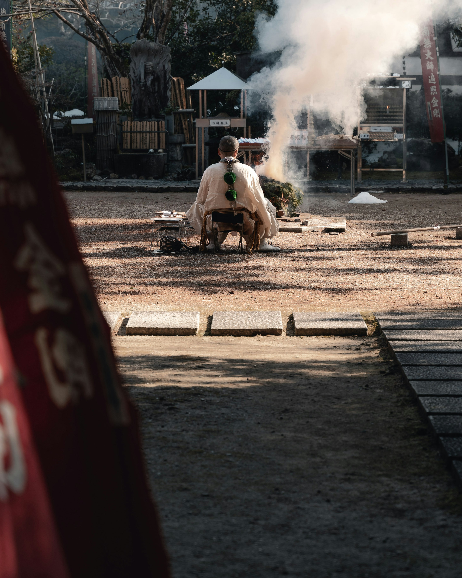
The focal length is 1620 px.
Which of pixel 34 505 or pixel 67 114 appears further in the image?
pixel 67 114

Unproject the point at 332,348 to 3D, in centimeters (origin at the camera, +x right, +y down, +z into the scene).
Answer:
(62, 36, 993)

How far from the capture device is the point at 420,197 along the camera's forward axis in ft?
101

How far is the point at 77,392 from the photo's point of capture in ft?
8.02

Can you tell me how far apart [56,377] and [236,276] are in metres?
12.8

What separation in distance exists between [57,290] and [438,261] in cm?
1458

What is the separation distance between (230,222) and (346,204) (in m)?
11.3

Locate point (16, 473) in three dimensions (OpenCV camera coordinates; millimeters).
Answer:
(-295, 254, 2234)

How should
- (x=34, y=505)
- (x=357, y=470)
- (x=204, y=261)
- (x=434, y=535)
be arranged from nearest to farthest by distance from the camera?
(x=34, y=505) < (x=434, y=535) < (x=357, y=470) < (x=204, y=261)

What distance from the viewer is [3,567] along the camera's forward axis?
2.19 metres

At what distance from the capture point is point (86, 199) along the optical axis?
30.4 meters

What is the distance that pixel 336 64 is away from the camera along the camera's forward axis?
32074 mm

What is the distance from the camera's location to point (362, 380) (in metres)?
8.49

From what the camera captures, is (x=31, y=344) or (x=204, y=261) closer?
(x=31, y=344)

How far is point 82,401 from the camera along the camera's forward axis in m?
2.45

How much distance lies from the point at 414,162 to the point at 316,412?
33851 millimetres

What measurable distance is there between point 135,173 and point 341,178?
5028 mm

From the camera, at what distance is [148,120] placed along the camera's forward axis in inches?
1584

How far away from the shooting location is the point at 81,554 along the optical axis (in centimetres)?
244

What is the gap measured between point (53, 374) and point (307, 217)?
70.7 feet

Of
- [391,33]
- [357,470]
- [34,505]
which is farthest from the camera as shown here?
[391,33]

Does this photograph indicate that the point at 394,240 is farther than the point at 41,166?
Yes

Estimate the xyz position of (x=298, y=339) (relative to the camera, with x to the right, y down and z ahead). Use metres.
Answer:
(0.44, 0.33, 10.41)
